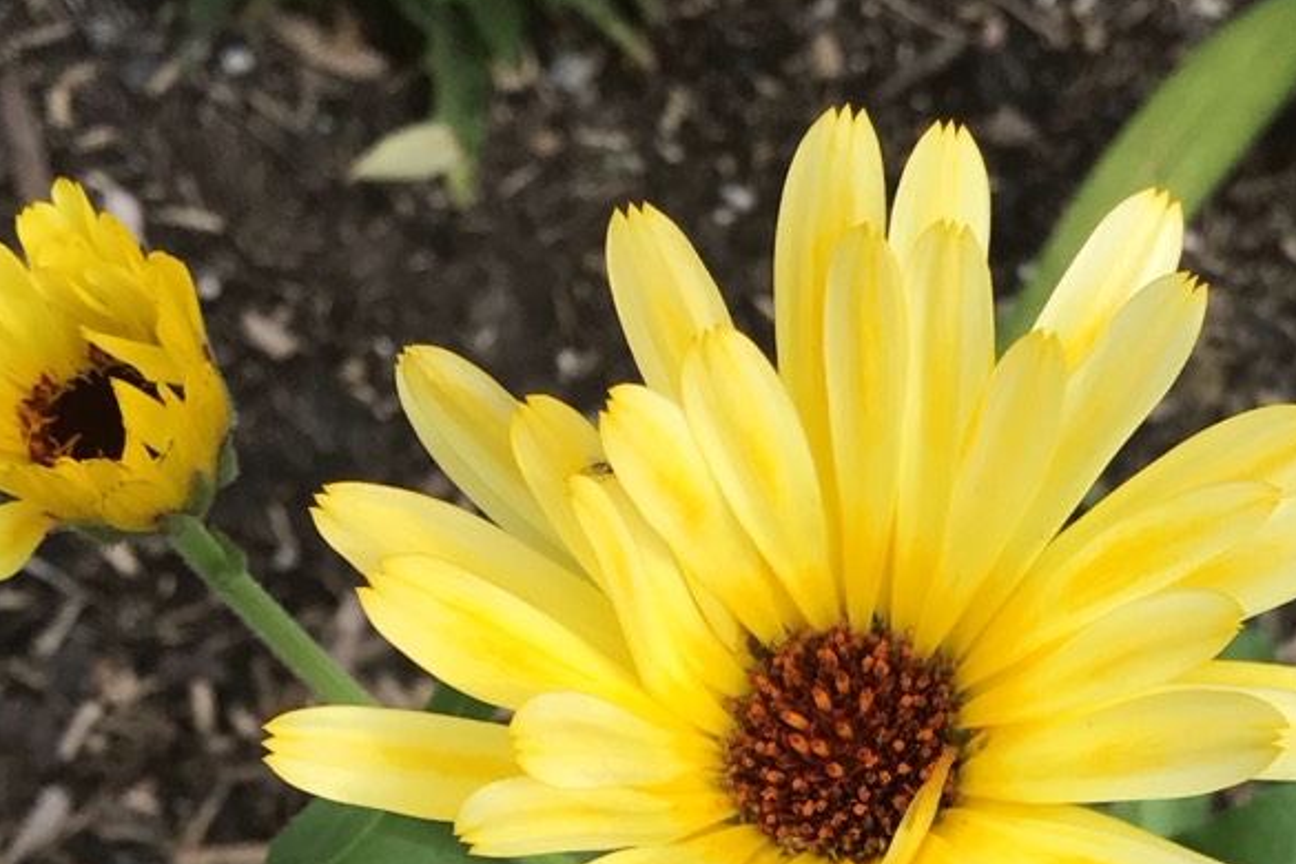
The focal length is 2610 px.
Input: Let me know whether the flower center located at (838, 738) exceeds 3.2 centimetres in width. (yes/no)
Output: no
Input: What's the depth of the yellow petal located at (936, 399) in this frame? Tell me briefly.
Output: Roughly 14.4 centimetres.
